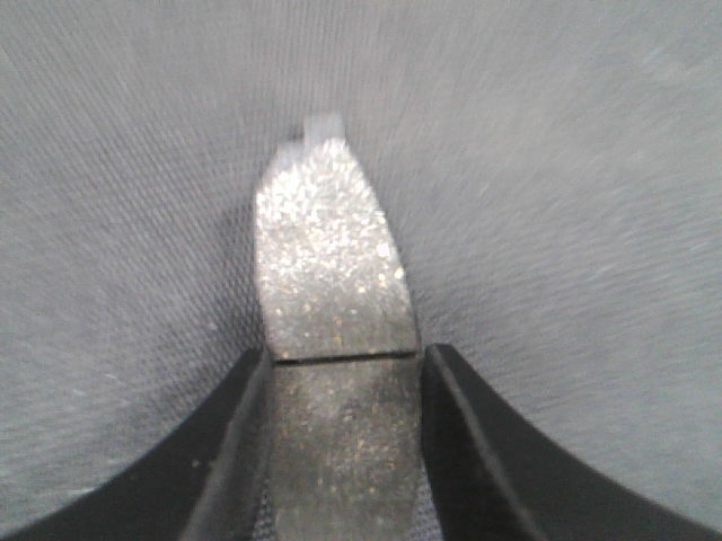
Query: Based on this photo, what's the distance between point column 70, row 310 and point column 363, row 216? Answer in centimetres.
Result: I get 7.3 cm.
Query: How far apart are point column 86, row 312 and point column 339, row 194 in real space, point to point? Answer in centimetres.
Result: The distance is about 6.7 cm.
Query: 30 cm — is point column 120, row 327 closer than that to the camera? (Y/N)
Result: Y.
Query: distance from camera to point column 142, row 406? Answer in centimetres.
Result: Around 13.6 cm.
